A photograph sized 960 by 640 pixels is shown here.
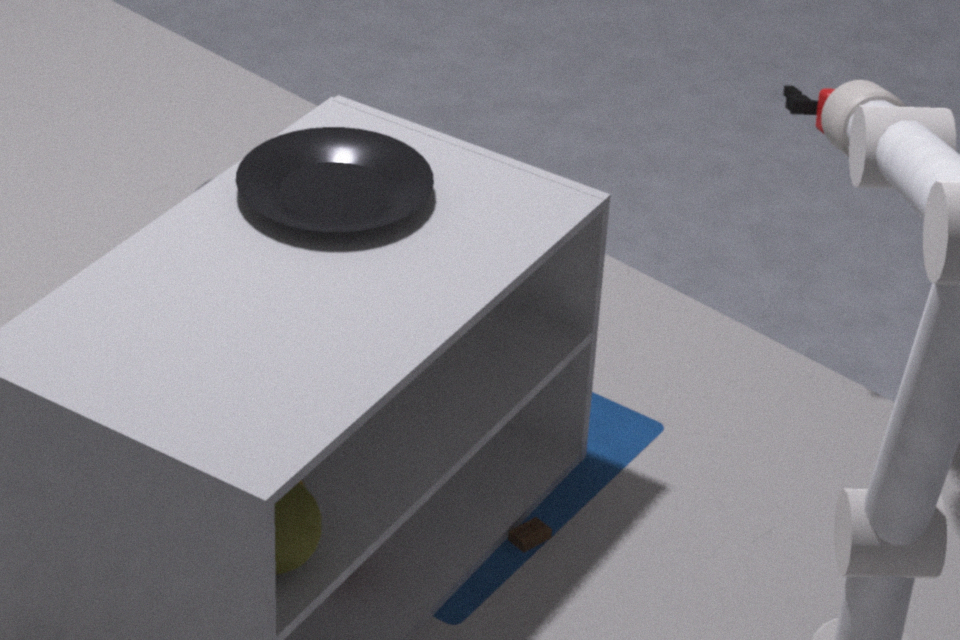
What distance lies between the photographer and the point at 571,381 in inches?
77.40

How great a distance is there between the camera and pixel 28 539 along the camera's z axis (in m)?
1.693

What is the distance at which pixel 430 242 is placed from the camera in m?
1.780

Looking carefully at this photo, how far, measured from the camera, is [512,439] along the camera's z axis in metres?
2.016

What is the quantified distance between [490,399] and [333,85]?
1998mm

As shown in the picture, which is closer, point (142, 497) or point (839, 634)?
point (142, 497)

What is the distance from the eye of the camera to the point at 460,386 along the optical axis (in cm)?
185.1

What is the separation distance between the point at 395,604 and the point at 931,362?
540mm

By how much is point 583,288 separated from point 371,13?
85.14 inches

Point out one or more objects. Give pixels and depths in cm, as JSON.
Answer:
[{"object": "plate", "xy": [334, 179], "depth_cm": 184.3}]

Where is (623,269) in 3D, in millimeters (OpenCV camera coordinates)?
(149, -52, 2268)

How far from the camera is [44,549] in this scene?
5.537 ft

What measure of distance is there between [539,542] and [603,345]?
1.006ft

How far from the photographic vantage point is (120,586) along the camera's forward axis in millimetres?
1656

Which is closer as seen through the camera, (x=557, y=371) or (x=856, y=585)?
(x=856, y=585)

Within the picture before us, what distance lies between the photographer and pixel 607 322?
2.190 meters

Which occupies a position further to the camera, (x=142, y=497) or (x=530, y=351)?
(x=530, y=351)

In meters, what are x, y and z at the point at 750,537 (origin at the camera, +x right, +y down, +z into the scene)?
(0.239, 0.192, 1.935)
